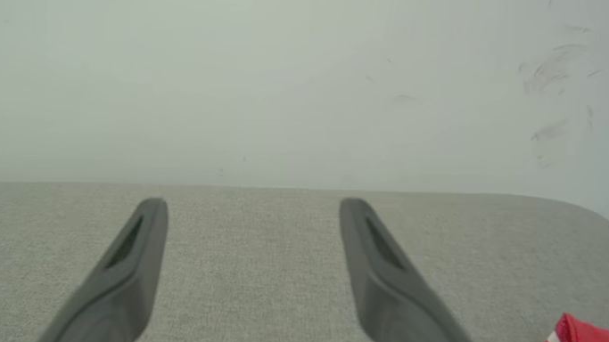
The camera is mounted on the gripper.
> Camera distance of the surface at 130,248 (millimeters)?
Somewhere near 86 millimeters.
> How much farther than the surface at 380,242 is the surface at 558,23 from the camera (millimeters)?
The surface at 558,23 is farther by 512 millimeters.
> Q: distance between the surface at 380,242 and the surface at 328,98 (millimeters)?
About 561 millimeters.
